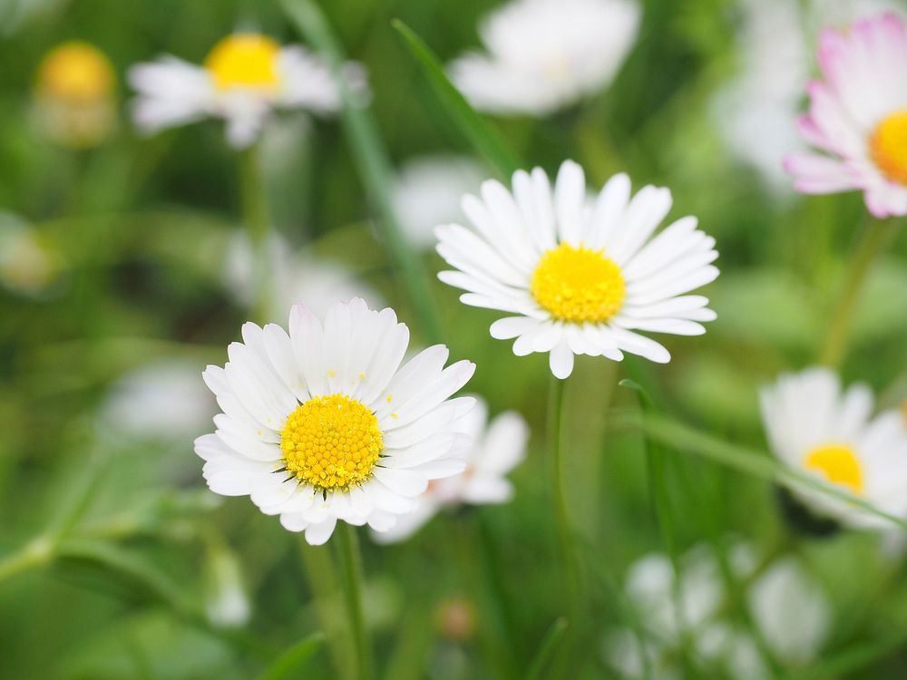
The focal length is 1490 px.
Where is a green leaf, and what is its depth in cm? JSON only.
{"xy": [460, 106], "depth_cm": 14.3}
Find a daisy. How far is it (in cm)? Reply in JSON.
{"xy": [334, 421], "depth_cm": 12.0}
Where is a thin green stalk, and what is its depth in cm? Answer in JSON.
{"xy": [564, 514], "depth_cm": 13.0}
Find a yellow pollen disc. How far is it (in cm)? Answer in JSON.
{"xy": [331, 442], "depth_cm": 11.8}
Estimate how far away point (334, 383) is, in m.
0.123
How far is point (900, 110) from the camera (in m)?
0.148
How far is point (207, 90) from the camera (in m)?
0.188
